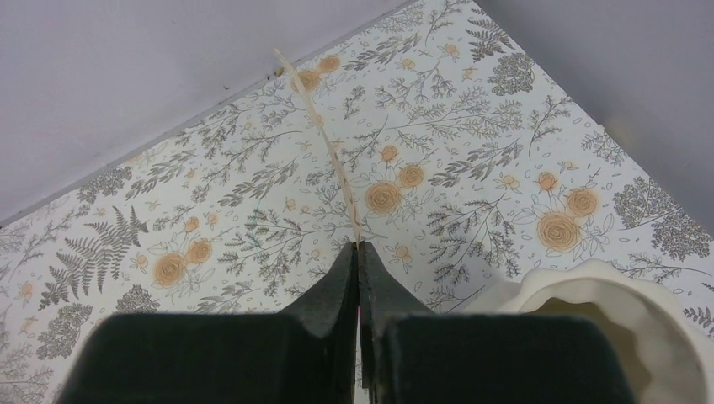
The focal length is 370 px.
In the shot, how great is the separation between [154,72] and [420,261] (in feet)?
1.25

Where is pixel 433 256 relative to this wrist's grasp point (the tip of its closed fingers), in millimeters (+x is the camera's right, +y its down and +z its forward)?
(76, 33, 225)

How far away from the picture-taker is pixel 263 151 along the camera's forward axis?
458 millimetres

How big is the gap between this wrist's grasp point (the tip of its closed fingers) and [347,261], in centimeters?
3.1

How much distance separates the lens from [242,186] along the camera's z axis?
0.45 metres

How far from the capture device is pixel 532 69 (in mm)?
433

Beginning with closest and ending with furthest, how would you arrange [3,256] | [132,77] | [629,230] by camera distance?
[629,230] < [132,77] < [3,256]

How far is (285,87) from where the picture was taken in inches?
19.23

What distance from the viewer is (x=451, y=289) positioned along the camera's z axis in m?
0.36

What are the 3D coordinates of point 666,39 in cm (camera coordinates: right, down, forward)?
(25.8, -14.0, 30.4)

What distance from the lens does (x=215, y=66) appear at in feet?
1.52

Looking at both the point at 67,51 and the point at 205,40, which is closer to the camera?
the point at 67,51

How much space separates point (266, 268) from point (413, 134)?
0.749 feet

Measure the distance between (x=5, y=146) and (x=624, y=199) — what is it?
682 mm

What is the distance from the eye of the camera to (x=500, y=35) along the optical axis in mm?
458

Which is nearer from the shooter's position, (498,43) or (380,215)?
(380,215)

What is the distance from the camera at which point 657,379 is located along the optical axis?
0.416ft

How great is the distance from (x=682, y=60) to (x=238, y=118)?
1.535 feet

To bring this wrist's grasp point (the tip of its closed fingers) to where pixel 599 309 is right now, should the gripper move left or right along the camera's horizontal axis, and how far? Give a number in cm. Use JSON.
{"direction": "right", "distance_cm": 9.5}

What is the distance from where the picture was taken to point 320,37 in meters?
0.50

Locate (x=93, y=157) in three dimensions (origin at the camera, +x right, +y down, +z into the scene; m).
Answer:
(-0.361, -0.066, 0.487)

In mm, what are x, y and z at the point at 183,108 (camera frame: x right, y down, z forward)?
(-241, -132, 491)

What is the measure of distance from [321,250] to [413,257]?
0.329ft

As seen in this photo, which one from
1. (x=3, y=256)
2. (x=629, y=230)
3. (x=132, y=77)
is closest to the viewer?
(x=629, y=230)

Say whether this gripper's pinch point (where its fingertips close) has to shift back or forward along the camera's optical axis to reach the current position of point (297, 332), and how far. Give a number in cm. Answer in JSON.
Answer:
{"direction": "back", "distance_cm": 11.4}

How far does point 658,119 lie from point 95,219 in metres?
0.65

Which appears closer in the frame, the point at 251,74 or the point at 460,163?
the point at 460,163
